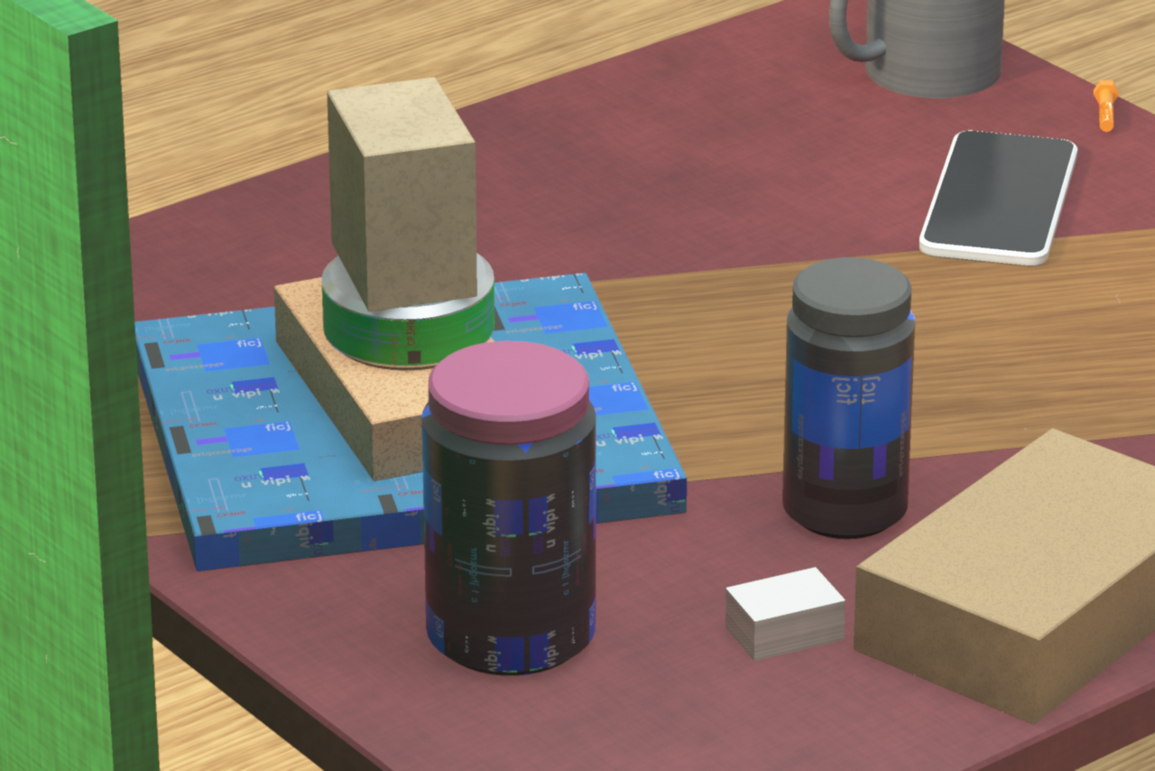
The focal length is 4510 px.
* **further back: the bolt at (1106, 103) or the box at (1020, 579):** bolt
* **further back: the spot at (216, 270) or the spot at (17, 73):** spot at (216, 270)
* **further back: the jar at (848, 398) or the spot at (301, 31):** spot at (301, 31)
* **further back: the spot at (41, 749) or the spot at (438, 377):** spot at (438, 377)
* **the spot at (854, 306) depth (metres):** 2.11
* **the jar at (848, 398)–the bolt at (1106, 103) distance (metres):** 0.50
